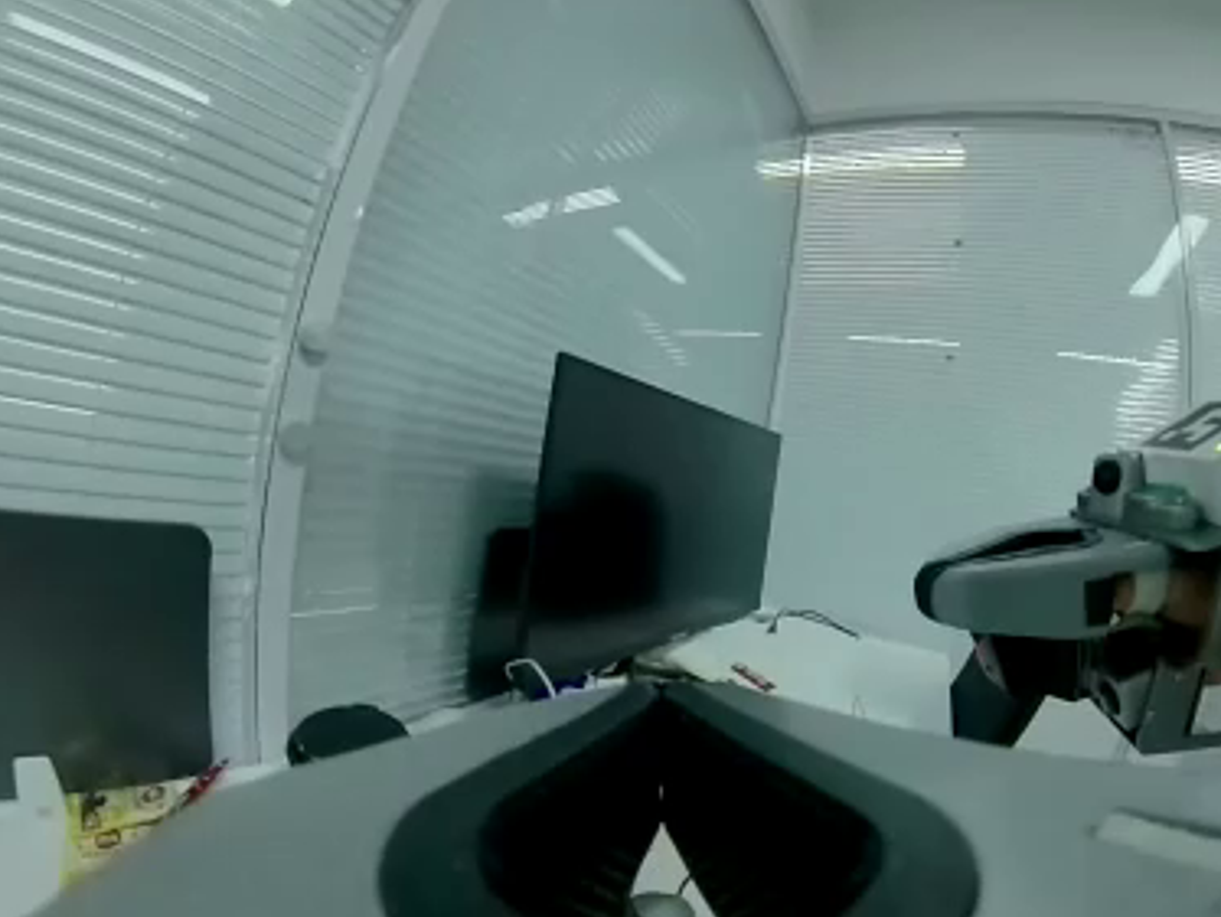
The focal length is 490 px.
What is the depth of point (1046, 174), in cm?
117.3
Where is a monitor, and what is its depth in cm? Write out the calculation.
Position in the image: (654, 491)
Endpoints: (633, 655), (669, 393)
Size in pixels = √((669 - 633)² + (655 - 393)²) = 264 px
Actual size ≈ 37.4 cm
Depth = focal length × actual size / size in pixels = 490 × 37.4 / 264 = 69.4 cm
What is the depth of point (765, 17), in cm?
116.4
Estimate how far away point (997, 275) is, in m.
1.238
